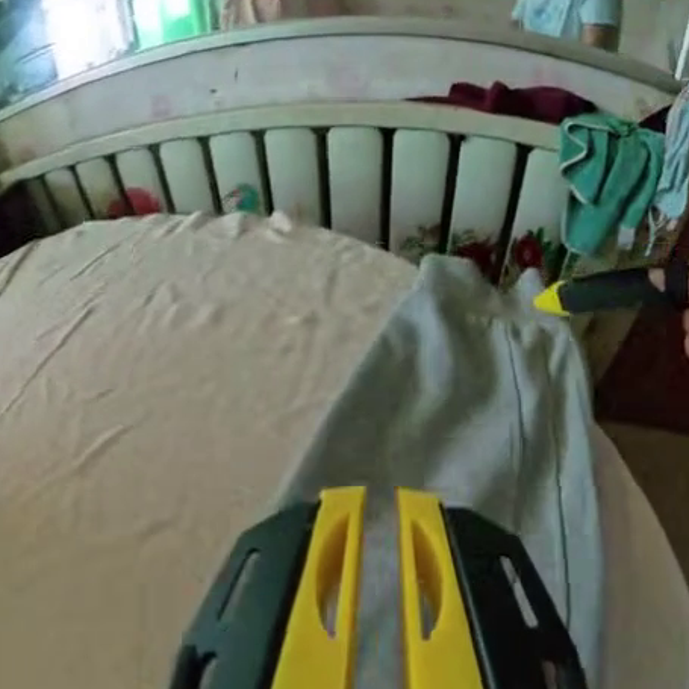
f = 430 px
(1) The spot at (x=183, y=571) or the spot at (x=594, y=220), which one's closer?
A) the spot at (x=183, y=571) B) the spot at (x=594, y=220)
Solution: A
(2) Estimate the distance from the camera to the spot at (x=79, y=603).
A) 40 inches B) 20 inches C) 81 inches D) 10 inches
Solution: D
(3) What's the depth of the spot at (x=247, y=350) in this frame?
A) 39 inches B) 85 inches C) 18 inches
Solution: C
